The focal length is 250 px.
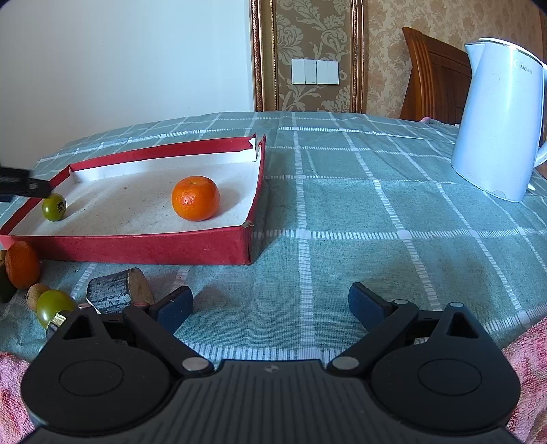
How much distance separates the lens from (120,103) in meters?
0.731

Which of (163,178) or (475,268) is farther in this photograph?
(163,178)

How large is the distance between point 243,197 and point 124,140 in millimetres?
408

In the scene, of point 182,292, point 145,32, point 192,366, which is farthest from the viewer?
point 145,32

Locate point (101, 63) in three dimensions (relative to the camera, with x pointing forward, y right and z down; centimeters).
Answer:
(61.8, -60.6, -58.8)

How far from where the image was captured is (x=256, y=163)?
313 millimetres

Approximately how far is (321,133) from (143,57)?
0.715m

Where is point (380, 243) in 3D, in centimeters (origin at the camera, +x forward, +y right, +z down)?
(19.5, 8.9, 1.3)

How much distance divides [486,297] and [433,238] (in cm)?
7.5

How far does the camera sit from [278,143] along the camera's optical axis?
389 millimetres

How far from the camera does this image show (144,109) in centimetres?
76.8

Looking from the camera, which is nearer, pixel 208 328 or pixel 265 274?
pixel 208 328

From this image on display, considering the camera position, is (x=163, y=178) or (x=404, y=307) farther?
(x=163, y=178)

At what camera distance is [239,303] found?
0.512ft

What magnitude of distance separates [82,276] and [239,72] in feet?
2.761

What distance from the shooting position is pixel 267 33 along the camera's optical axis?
2.080 feet

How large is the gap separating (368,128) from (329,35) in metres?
0.500

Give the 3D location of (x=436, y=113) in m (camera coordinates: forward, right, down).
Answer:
(0.813, 0.678, -0.470)

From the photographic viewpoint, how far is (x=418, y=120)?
824 millimetres

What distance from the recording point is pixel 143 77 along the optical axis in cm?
69.9

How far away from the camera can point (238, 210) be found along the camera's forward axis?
0.774ft

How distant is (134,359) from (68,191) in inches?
15.13

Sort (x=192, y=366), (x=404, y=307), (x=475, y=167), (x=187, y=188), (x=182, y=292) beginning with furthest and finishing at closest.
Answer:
1. (x=475, y=167)
2. (x=187, y=188)
3. (x=182, y=292)
4. (x=404, y=307)
5. (x=192, y=366)
